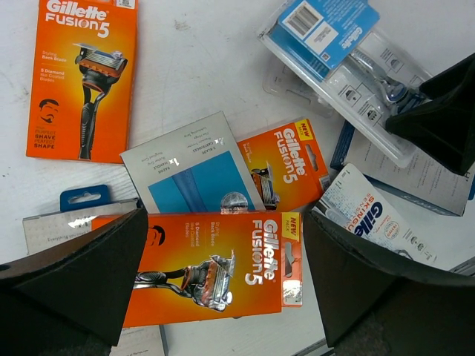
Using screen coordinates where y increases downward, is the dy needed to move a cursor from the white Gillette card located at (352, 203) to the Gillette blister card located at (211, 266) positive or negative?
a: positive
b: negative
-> a
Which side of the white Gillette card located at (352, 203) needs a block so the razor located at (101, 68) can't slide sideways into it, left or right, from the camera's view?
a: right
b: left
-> b
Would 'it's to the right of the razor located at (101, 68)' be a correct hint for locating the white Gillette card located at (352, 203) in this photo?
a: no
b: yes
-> b
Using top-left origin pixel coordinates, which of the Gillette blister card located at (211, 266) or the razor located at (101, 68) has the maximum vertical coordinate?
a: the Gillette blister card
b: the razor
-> a
